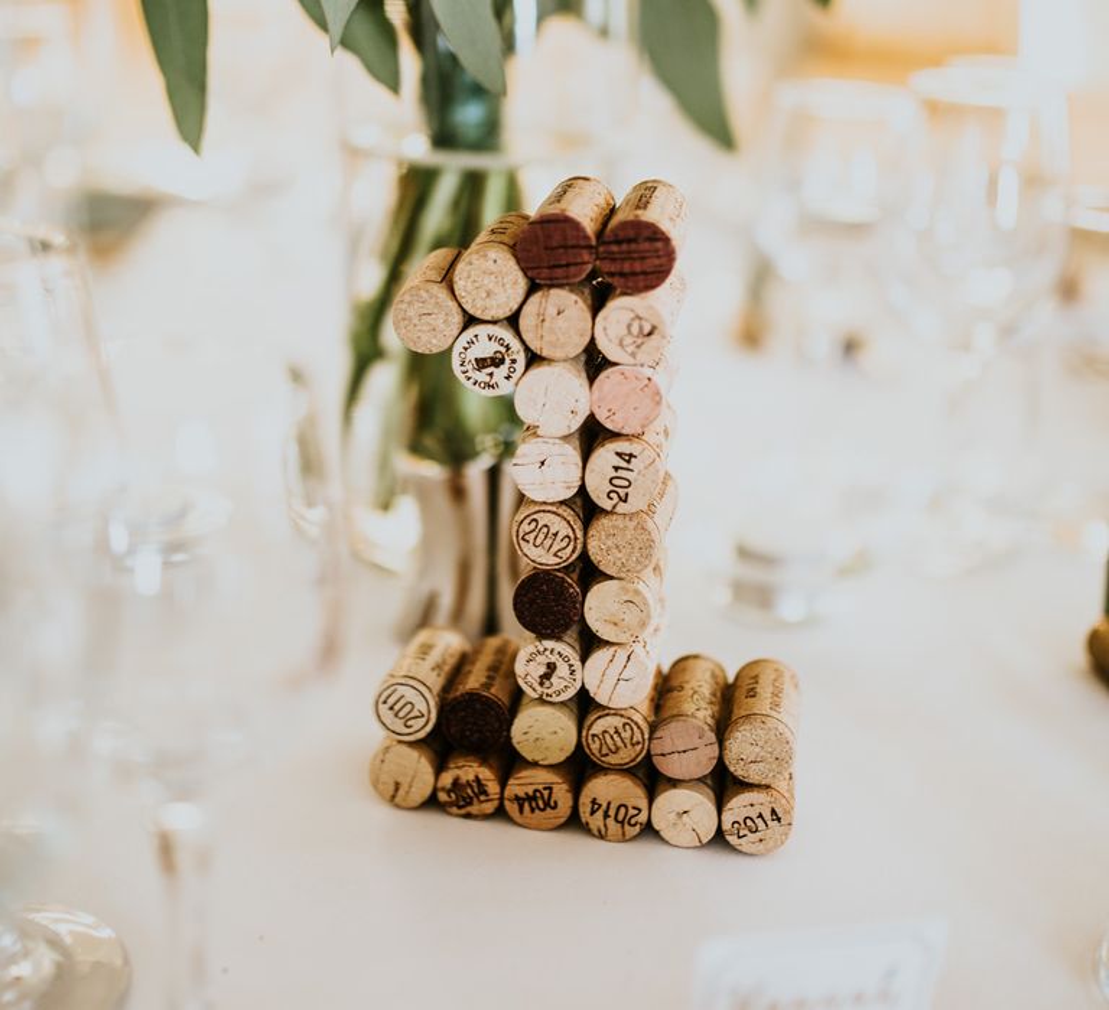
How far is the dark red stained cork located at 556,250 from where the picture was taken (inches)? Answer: It's 26 inches away.
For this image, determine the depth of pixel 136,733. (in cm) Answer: Pixel 136,733 sits about 58 centimeters away.
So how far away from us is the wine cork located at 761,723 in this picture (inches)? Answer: It's about 27 inches away.
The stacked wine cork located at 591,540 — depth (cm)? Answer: Its depth is about 69 centimeters.
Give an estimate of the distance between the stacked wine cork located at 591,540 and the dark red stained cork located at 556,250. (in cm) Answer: It's about 10 centimeters.
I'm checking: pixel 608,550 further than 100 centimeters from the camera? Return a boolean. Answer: false
